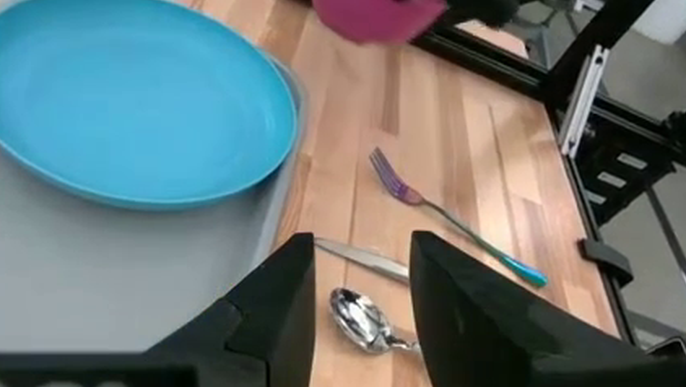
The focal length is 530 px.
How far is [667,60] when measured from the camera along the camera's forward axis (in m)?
4.052

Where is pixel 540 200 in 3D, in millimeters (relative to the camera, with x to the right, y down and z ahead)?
(220, 7, 599)

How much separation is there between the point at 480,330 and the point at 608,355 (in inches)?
0.65

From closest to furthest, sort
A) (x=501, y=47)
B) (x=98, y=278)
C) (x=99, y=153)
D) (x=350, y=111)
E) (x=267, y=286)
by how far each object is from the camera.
(x=267, y=286) → (x=98, y=278) → (x=99, y=153) → (x=350, y=111) → (x=501, y=47)

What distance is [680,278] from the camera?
224.6 cm

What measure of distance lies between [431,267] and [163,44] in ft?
1.510

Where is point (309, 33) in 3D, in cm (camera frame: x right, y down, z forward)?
(-4.1, -19.7, 63.6)

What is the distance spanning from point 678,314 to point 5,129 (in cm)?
234.8

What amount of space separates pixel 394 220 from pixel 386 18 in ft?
0.617

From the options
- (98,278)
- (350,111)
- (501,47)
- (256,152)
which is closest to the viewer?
(98,278)

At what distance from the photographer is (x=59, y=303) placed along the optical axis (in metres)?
0.304

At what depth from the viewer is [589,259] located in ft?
1.838

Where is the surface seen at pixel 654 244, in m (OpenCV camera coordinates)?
(1.355, 0.220, 2.354)

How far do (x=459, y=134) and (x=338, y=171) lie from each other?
0.657ft

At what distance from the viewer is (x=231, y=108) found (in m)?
0.471

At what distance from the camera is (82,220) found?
0.345 meters

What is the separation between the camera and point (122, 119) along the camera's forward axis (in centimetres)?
41.1

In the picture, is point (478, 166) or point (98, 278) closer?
point (98, 278)

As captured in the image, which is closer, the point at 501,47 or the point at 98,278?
the point at 98,278

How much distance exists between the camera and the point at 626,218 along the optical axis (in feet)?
7.887

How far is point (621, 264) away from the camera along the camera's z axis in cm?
56.3

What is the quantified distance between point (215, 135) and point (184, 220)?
9.4 centimetres

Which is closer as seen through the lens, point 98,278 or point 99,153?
point 98,278
